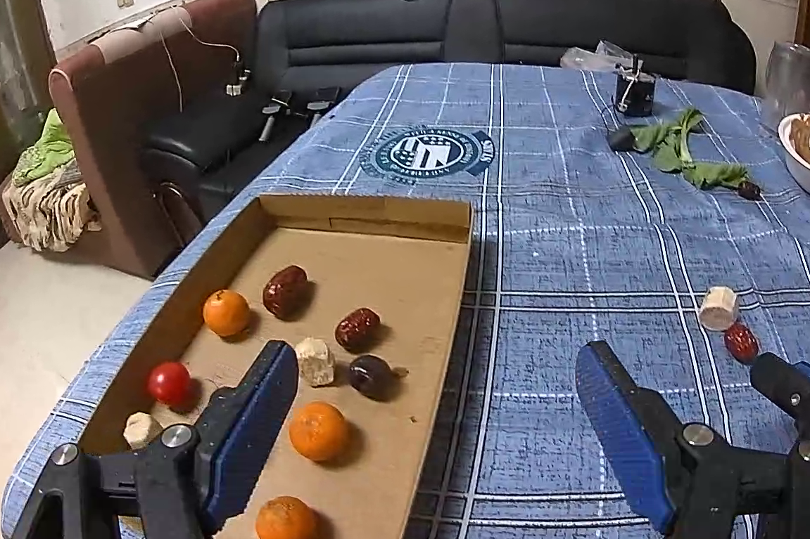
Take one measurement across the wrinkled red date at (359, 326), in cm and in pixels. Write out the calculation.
Physical span ≈ 3.1 cm
Endpoints: (344, 347), (372, 310)
Apparent span = sqrt((372 - 344)^2 + (347 - 310)^2) = 46 px
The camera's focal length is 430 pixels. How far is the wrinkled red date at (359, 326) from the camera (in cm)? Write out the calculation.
Depth = focal length * physical span / apparent span = 430 * 3.1 / 46 = 29.0 cm
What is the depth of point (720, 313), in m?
0.257
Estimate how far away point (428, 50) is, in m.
1.381
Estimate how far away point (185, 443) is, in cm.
6.7
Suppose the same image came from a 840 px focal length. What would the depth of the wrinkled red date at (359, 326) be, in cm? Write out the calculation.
Depth = focal length * physical span / apparent span = 840 * 3.1 / 46 = 56.6 cm
